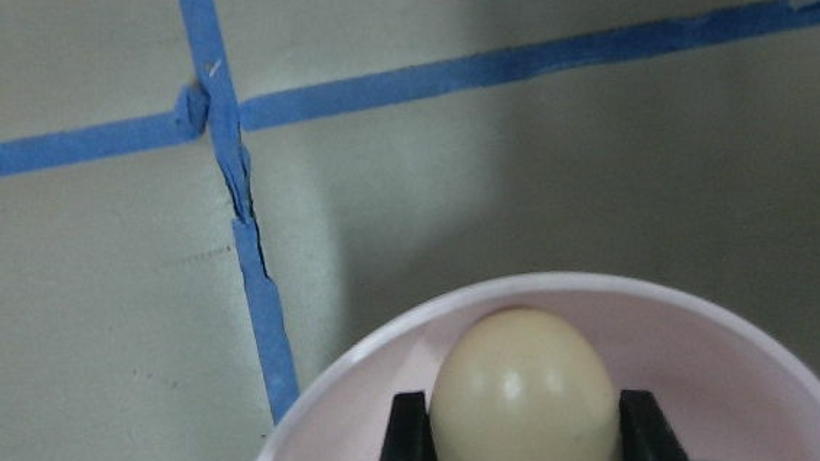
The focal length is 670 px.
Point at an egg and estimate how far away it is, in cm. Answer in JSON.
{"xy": [525, 415], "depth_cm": 13.6}
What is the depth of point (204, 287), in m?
0.208
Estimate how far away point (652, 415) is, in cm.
14.3
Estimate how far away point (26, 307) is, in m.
0.207
